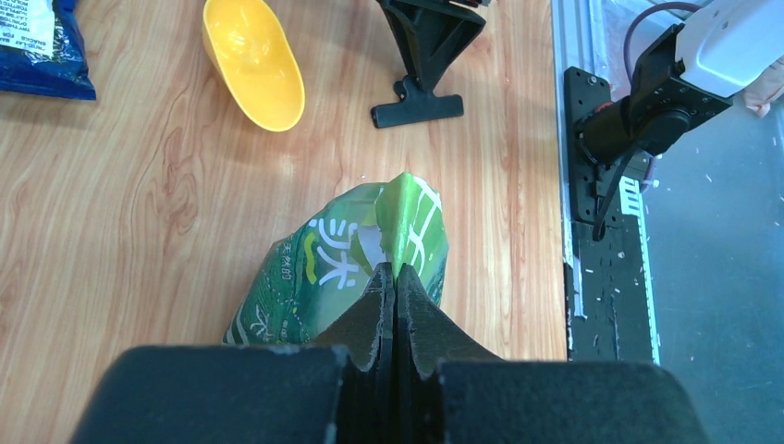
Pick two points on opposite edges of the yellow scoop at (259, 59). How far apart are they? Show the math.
Real size ≈ 5.6 cm
Endpoints: (222, 75), (290, 47)
Size in pixels = √((290 − 222)² + (75 − 47)²) = 74 px
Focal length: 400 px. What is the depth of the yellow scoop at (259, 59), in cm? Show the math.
Distance = focal length × real size ÷ size in pixels = 400 × 5.6 ÷ 74 = 30.3 cm
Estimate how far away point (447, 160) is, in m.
0.40
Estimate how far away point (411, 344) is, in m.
0.08
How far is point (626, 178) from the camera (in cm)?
49.4
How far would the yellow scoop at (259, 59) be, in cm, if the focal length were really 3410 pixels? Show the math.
Distance = focal length × real size ÷ size in pixels = 3410 × 5.6 ÷ 74 = 258.1 cm
